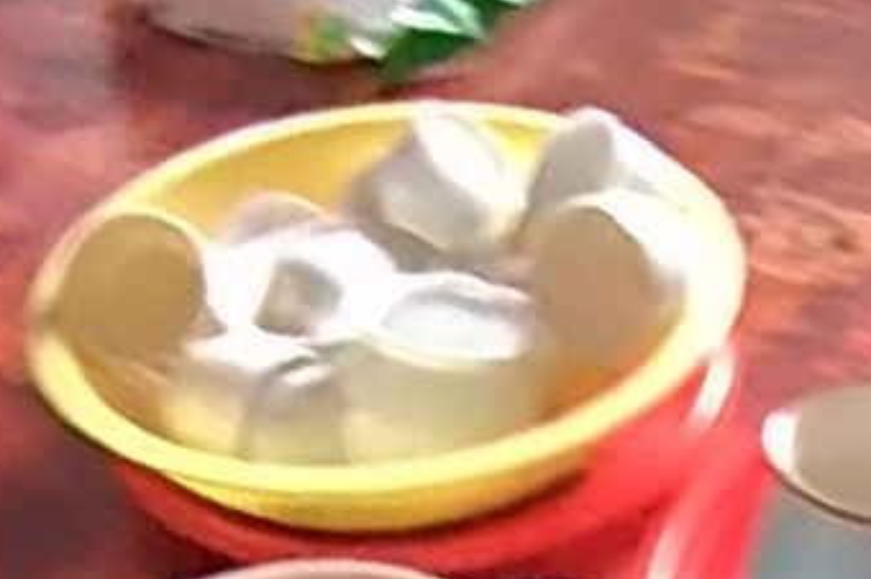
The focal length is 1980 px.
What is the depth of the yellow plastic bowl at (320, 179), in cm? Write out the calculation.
Edges: (26, 296), (746, 296)
Physical size ≈ 26.5 cm
Size in the image = 746 - 26 = 720 px
Distance from the camera = focal length × physical size / size in the image = 1980 × 26.5 / 720 = 72.9 cm
